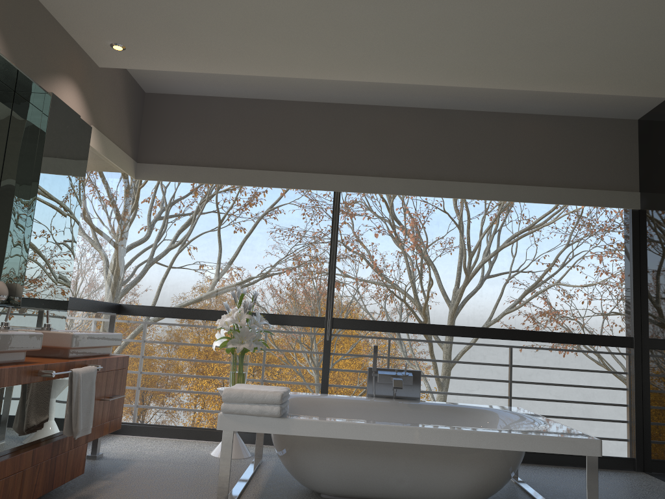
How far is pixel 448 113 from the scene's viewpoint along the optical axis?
5163mm

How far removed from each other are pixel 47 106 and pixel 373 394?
295 cm

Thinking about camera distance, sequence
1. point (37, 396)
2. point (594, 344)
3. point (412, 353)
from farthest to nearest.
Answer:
1. point (412, 353)
2. point (594, 344)
3. point (37, 396)

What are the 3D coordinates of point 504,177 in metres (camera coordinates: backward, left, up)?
(-5.06, -1.51, 0.58)

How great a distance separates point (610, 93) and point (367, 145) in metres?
1.97

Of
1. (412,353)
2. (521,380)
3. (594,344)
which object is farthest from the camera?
(412,353)

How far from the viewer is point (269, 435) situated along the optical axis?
4.78 metres

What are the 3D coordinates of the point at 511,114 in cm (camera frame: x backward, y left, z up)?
(-515, -160, 116)

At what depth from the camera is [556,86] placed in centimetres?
409

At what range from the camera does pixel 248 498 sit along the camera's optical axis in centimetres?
325

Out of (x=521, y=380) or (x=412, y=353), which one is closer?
(x=521, y=380)

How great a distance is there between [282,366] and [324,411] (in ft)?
14.4

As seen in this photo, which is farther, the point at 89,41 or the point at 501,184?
the point at 501,184

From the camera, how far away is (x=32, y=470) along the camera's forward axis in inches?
109

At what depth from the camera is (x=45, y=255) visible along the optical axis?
11.9ft

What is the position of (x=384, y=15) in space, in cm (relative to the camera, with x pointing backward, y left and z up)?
(-334, -30, 132)

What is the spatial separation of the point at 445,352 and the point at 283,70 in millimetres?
14838

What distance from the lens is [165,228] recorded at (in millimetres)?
20842

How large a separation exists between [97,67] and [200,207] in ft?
46.5

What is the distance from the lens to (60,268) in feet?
12.6

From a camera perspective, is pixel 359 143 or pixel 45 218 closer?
pixel 45 218

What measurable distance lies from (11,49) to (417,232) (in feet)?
51.6

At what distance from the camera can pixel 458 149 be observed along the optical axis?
5.11 metres
